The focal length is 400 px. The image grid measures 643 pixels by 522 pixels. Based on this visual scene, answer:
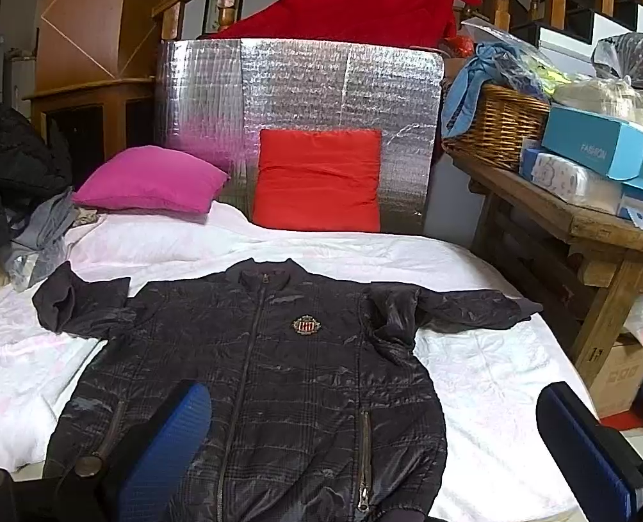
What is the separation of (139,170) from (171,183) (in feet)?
0.344

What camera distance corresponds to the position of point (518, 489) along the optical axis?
0.388m

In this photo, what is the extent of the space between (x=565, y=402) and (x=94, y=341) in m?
0.669

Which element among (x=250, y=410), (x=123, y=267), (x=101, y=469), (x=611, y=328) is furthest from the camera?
(x=123, y=267)

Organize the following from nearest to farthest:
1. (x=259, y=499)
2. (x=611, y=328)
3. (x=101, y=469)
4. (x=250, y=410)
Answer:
(x=101, y=469)
(x=259, y=499)
(x=250, y=410)
(x=611, y=328)

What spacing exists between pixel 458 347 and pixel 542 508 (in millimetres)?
311

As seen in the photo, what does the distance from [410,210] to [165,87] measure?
3.237 feet

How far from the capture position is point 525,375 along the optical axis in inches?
22.09

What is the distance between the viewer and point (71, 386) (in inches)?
19.09

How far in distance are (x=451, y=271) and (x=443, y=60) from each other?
653mm

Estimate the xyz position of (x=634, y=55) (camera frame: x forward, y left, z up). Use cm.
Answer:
(80.2, -94.3, 65.6)

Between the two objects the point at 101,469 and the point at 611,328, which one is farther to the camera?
the point at 611,328

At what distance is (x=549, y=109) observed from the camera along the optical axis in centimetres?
76.9

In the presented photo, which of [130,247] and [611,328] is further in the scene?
[130,247]

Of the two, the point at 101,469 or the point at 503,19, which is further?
the point at 503,19

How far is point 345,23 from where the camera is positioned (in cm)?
113.0

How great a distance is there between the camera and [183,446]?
98mm

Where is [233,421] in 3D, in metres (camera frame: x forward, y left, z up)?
(0.448, 0.112, -0.196)

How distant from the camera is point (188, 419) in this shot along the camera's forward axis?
0.103m

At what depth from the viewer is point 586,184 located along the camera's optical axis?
23.64 inches

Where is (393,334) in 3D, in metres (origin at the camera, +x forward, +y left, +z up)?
(0.572, -0.106, -0.111)

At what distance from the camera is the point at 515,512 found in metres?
0.371

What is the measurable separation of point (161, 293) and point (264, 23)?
37.72 inches
